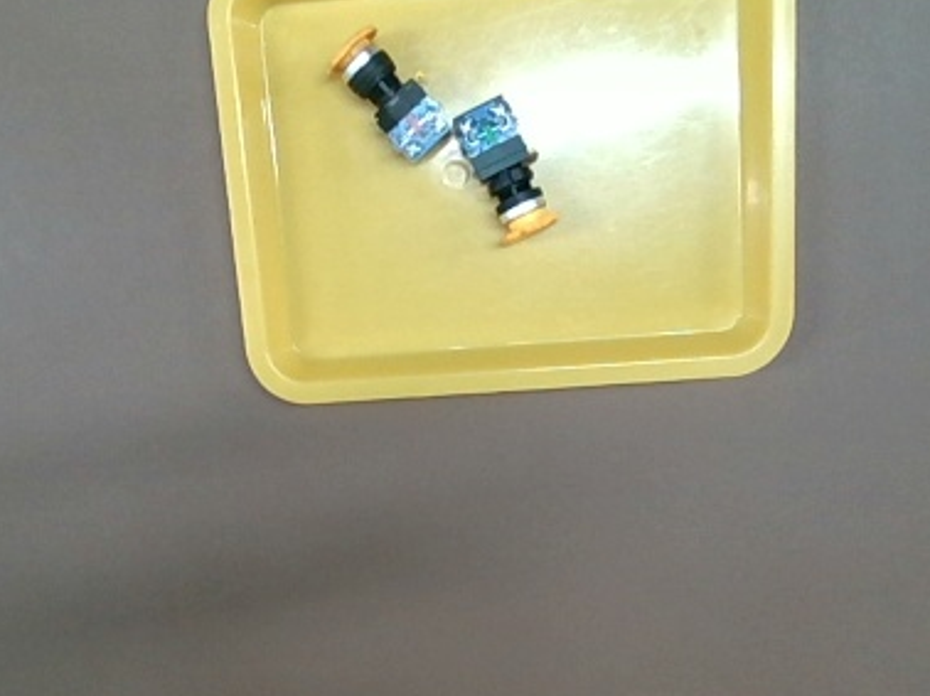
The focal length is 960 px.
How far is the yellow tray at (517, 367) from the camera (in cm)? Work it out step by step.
Actual size ≈ 33.2 cm
Edge pixels: (227, 186), (795, 133)
Apparent size = √((795 - 227)² + (186 - 133)²) = 570 px
Distance from the camera = focal length · actual size / apparent size = 960 · 33.2 / 570 = 55.9 cm
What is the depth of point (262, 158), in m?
0.58
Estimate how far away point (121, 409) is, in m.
0.63
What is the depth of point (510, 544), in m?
0.64
